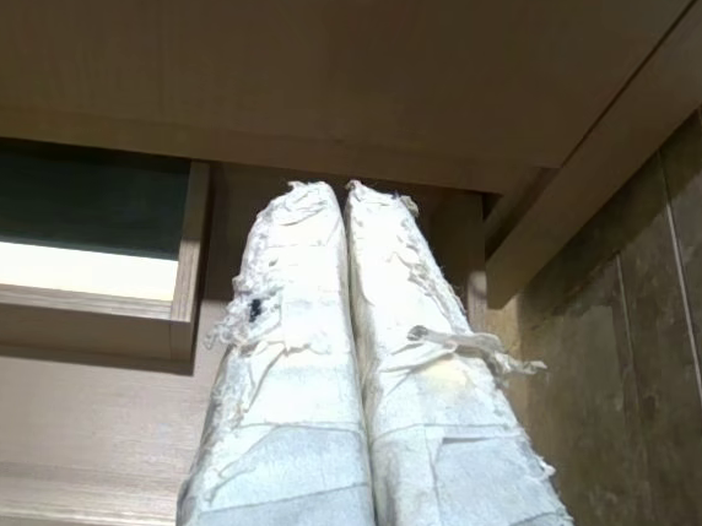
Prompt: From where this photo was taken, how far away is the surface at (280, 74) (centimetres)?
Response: 54.5 cm.

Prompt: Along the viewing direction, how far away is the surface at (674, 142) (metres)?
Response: 0.627 m.

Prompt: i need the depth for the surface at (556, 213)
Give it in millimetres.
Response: 724 mm.

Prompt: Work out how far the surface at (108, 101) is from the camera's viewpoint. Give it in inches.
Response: 22.5 in.

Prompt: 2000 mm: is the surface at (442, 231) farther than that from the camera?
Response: No.

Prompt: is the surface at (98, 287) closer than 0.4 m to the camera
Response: No.

